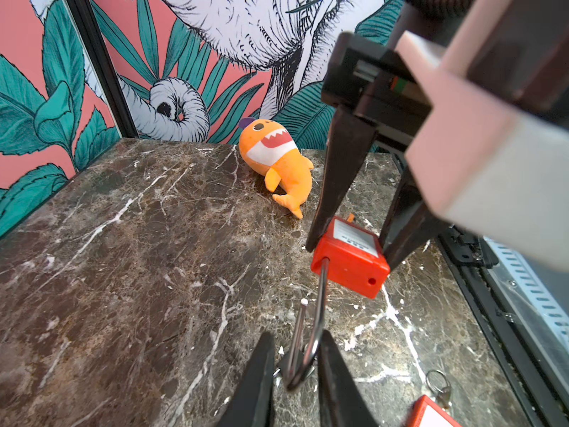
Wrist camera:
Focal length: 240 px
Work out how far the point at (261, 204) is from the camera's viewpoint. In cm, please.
46.8 centimetres

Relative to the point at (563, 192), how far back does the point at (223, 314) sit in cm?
27.8 centimetres

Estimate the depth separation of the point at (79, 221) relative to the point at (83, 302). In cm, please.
10.1 centimetres

